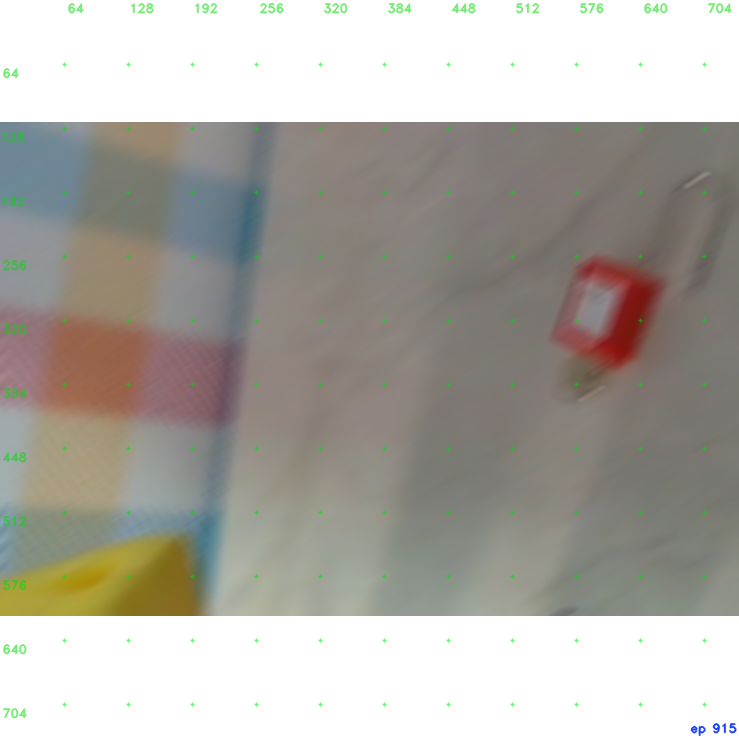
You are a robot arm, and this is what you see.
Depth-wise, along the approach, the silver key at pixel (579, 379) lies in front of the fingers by 11.7 inches.
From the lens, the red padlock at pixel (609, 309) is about 16.0 inches away.
